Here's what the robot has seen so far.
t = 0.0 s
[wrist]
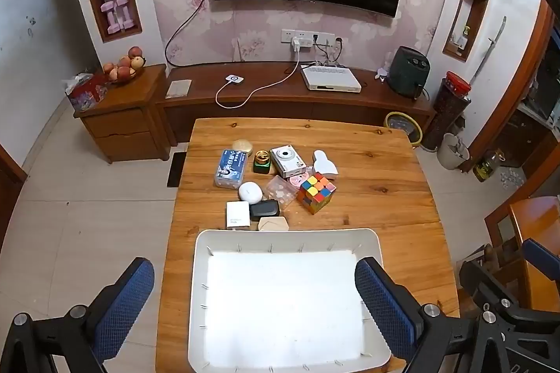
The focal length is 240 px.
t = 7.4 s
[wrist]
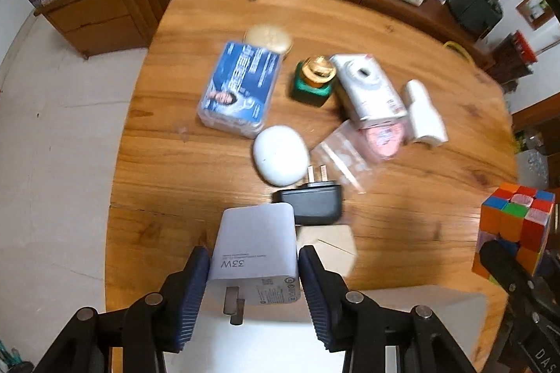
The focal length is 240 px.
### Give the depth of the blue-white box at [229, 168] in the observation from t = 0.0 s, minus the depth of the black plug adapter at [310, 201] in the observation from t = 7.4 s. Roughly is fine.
30 centimeters

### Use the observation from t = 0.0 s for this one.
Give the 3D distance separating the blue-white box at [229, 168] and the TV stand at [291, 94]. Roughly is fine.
84 centimeters

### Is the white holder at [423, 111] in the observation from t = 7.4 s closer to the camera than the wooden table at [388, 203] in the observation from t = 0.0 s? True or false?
True

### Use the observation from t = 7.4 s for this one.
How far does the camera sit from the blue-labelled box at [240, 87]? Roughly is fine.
20 centimeters

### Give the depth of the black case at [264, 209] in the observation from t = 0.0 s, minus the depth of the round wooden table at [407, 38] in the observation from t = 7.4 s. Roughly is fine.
21 centimeters

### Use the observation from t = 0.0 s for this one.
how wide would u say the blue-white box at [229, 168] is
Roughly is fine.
6 centimeters

